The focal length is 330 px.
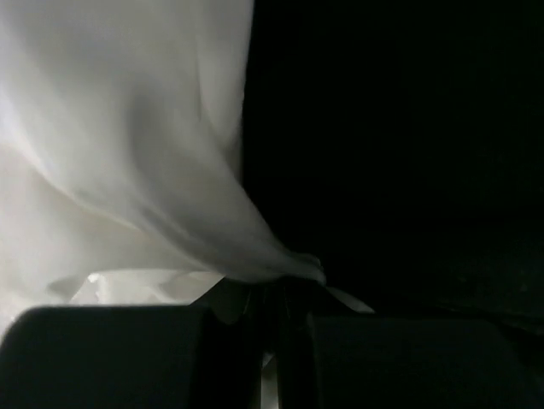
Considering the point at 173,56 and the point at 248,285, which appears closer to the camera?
the point at 248,285

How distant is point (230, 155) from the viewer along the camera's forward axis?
0.14m

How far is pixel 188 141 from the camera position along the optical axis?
13.5cm

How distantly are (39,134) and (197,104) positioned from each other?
0.211 feet

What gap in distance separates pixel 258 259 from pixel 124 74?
0.283ft

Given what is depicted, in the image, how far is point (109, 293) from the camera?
0.14 meters

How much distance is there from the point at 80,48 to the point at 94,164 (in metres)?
0.04

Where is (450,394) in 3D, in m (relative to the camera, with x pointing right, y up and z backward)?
(0.016, -0.017, -0.029)

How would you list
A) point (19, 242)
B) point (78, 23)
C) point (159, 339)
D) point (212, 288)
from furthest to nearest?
point (19, 242), point (78, 23), point (212, 288), point (159, 339)

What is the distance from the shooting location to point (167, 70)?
126 millimetres

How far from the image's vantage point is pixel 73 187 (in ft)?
0.44

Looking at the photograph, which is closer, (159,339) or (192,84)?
(159,339)

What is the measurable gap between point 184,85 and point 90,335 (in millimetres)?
113

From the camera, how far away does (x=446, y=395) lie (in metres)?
0.03

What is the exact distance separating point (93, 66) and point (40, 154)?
0.04 metres

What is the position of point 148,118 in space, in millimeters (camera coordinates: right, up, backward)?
(-48, 33, -130)

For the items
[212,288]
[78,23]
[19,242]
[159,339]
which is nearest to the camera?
[159,339]

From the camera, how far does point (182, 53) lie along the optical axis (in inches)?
4.94

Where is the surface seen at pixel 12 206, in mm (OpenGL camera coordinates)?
(-109, -1, -138)

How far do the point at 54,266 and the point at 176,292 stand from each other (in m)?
0.06

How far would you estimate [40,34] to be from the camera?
0.12 meters

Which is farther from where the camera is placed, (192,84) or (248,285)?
(192,84)

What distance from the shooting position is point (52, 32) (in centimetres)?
12.2
